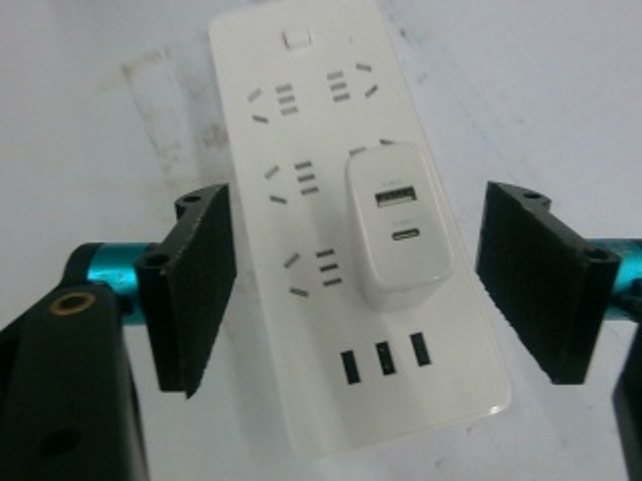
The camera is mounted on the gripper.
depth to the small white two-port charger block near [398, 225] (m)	0.130
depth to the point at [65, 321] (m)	0.069
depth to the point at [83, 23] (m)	0.265
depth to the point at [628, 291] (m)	0.083
